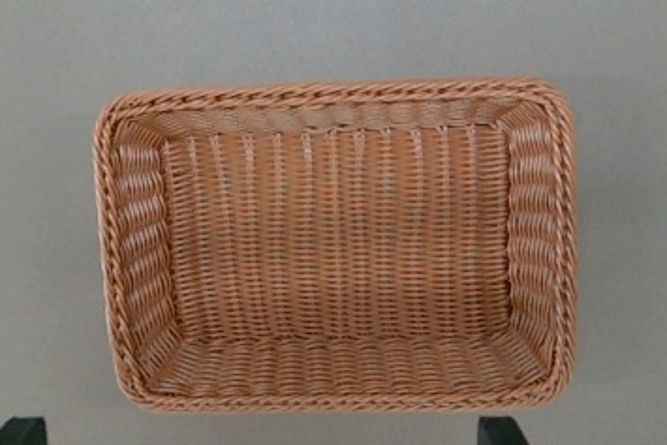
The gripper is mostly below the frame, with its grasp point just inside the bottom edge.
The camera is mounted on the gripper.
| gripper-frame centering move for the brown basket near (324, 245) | Right: 2.1 cm and down: 4.4 cm. |
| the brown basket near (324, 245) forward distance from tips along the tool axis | 41.9 cm. |
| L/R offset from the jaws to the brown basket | Right: 2.1 cm. |
